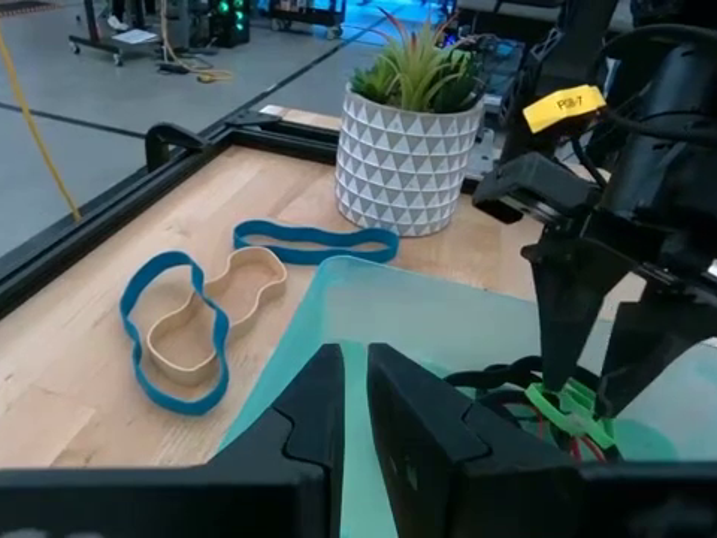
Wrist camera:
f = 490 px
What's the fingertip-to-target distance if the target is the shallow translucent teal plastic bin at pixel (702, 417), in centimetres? 29.6
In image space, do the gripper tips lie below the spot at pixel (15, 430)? no
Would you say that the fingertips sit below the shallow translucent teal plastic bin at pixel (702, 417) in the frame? no
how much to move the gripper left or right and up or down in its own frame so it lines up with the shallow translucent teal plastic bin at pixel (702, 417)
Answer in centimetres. right by 22.7, then down by 12.4
